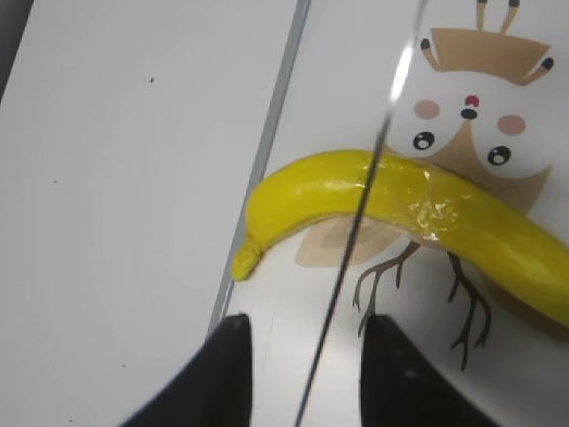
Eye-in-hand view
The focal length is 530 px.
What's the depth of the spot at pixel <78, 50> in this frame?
around 36.4 cm
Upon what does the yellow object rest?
The yellow object rests on a white surface printed with a cartoon animal.
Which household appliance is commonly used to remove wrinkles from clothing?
An iron
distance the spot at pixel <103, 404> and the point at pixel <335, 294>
around 15.4 cm
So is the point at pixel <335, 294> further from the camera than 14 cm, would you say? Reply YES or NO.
YES
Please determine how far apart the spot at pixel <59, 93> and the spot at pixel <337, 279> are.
around 22.7 cm
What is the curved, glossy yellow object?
It is a banana, possibly an artificial one.
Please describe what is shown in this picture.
A banana lies on a white surface decorated with a cartoon animal, while a thin grey rod crosses the foreground between two dark, blurred gripper fingers.
